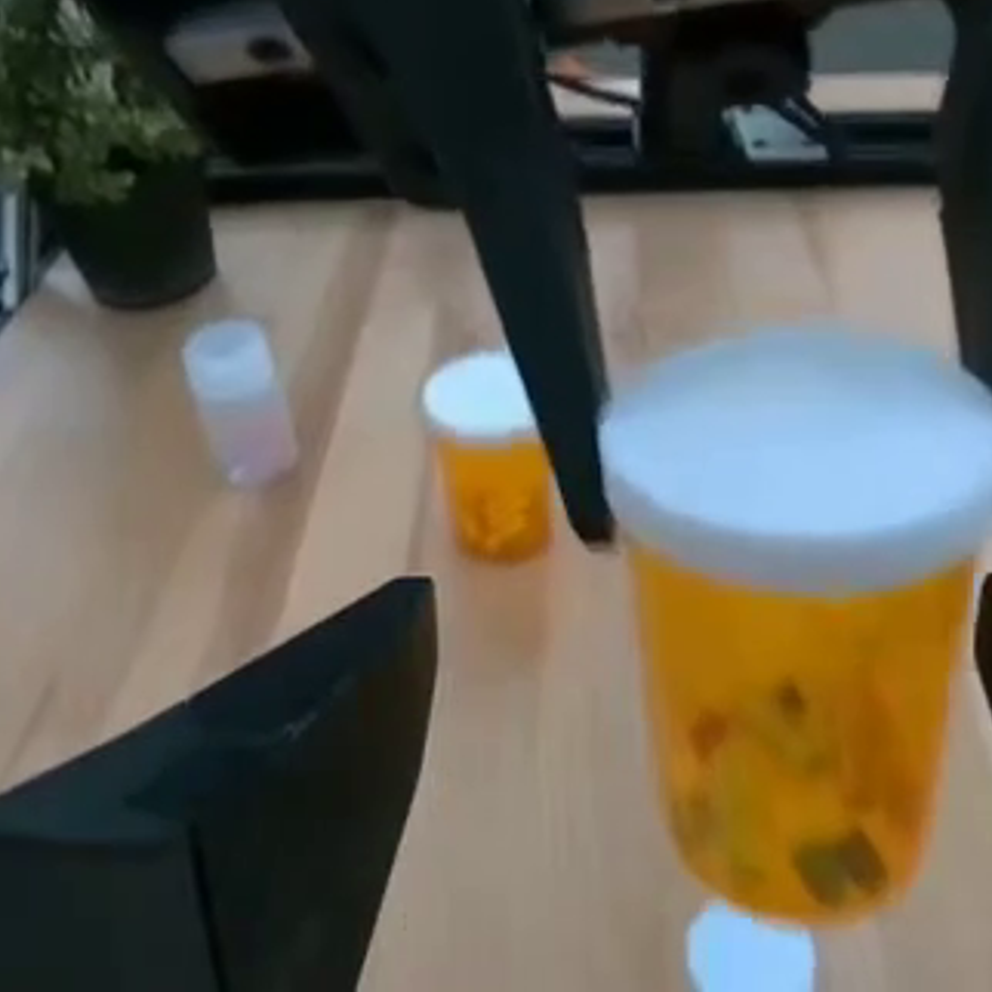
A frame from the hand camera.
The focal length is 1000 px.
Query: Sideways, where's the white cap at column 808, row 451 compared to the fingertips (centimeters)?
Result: 1.0cm right
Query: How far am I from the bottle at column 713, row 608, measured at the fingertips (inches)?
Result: 0.2in
